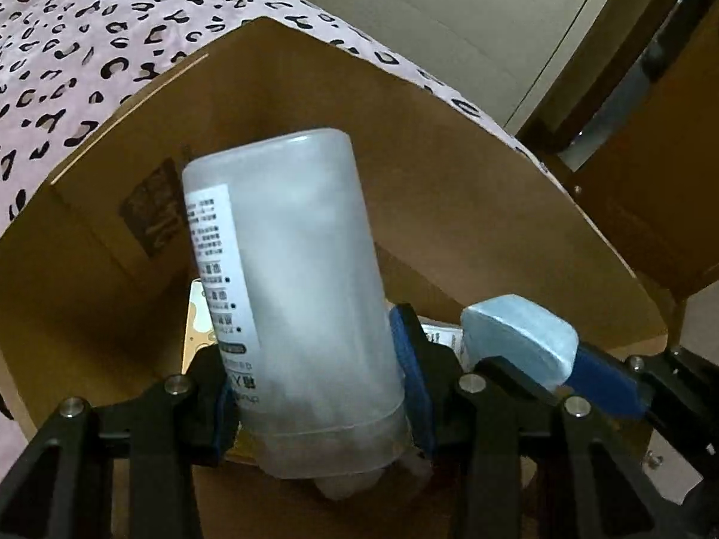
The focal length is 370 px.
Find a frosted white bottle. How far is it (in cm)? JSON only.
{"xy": [299, 273], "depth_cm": 7.2}
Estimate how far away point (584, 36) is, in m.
0.576
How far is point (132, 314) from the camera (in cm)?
16.4
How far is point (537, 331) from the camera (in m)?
0.095
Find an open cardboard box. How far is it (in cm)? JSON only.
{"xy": [455, 130], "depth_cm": 13.4}
